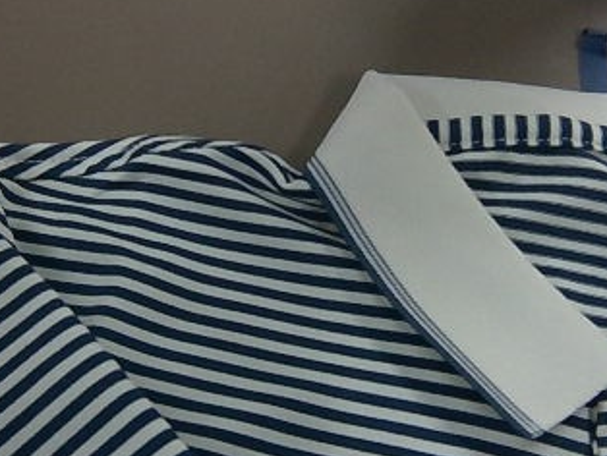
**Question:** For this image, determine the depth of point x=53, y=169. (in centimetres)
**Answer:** 25.9 centimetres.

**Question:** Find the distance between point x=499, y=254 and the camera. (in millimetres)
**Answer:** 252 millimetres.

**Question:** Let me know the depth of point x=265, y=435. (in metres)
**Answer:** 0.226 metres.

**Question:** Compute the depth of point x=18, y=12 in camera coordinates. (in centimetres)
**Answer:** 29.7 centimetres.

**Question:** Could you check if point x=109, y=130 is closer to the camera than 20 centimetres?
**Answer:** No.

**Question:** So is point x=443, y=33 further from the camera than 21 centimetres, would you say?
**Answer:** Yes.

